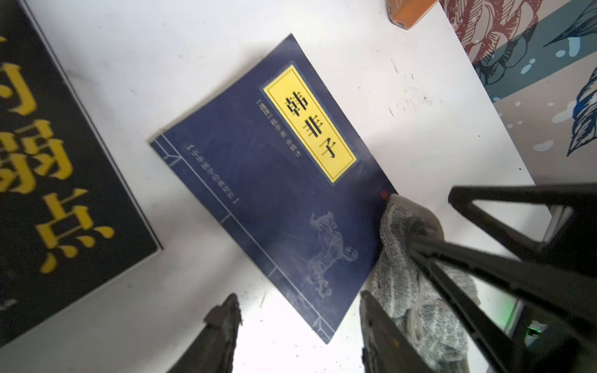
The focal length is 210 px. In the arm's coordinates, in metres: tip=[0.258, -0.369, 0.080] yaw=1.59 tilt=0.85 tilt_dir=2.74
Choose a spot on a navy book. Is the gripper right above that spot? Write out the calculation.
Navy book: pixel (274, 193)
Going straight down, the gripper lands at: (259, 282)
Offset right in the image ≈ 0.006 m
Offset up in the image ≈ 0.061 m
Image right, in the arm's axes = (cos(yaw), sin(yaw)) = (cos(1.59), sin(1.59)) = (-0.019, 1.000)
Image up, in the arm's axes = (-sin(yaw), cos(yaw)) = (-1.000, -0.019)
Move = offset right × image right + offset up × image up = 0.006 × (-0.019, 1.000) + 0.061 × (-1.000, -0.019) = (-0.061, 0.005) m
New position = tip + move = (0.258, -0.369) + (-0.061, 0.005) = (0.197, -0.364) m
Distance to move = √((-0.061)² + 0.005²) = 0.061 m
Lined up (within 0.02 m)? 0.061 ≥ 0.02, so no
